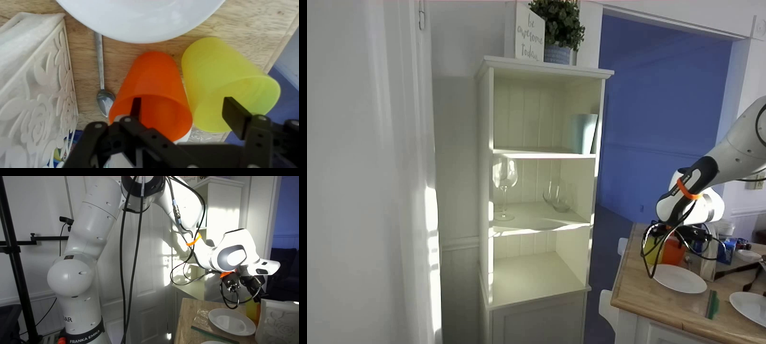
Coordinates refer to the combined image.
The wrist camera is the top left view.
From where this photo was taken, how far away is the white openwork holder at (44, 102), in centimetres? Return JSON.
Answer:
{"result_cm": 14.4}
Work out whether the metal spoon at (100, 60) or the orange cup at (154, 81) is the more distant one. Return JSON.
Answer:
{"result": "metal spoon"}
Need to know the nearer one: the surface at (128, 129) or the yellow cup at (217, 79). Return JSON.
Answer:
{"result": "surface at (128, 129)"}
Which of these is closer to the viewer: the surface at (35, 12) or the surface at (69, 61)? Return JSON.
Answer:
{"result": "surface at (35, 12)"}
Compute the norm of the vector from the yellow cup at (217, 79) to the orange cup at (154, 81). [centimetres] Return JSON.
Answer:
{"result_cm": 5.0}
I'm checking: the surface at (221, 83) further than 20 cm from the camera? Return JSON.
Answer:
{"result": false}
